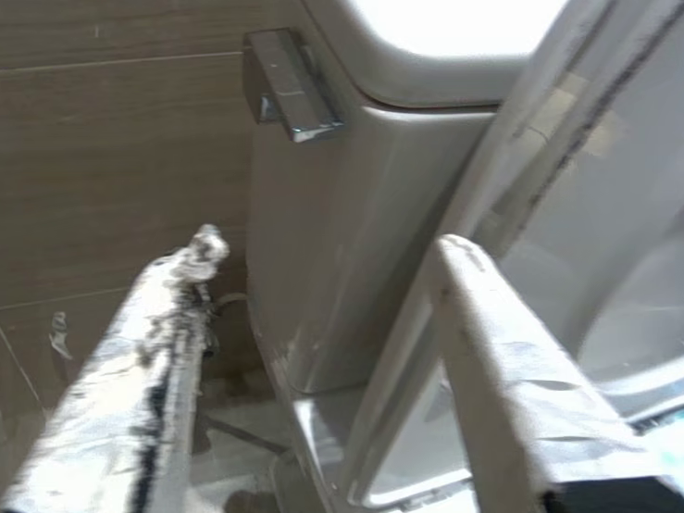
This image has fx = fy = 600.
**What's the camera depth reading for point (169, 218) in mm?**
I'd estimate 630 mm.

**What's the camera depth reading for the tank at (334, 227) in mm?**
I'd estimate 341 mm.

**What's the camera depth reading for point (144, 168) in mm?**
I'd estimate 573 mm.

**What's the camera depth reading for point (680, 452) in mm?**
I'd estimate 516 mm.

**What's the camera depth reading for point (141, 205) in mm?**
I'd estimate 606 mm.

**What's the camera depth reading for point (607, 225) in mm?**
I'd estimate 268 mm.

